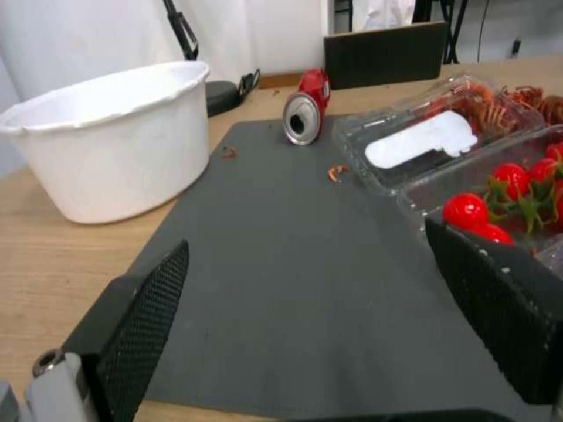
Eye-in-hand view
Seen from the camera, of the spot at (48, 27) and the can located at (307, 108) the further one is the spot at (48, 27).
